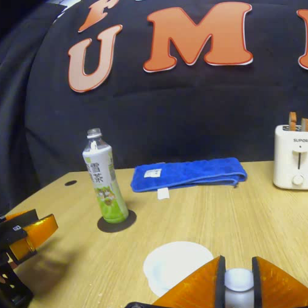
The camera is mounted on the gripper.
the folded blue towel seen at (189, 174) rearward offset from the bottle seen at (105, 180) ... 19 centimeters
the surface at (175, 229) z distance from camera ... 35 centimeters
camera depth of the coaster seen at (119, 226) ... 40 centimeters
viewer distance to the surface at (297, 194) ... 37 centimeters
